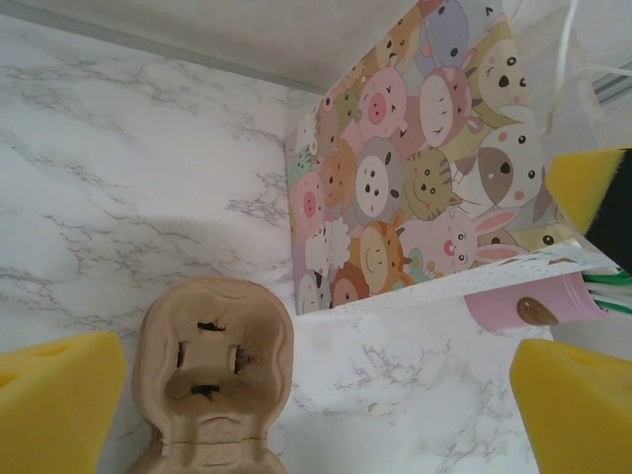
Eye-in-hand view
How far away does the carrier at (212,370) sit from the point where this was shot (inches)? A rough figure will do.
~12 in
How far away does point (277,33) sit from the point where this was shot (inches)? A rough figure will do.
~17 in
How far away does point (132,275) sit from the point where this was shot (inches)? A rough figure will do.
~13 in
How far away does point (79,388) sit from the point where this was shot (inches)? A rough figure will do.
~3 in
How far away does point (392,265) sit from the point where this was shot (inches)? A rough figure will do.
~11 in
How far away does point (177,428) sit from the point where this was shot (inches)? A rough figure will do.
~10 in
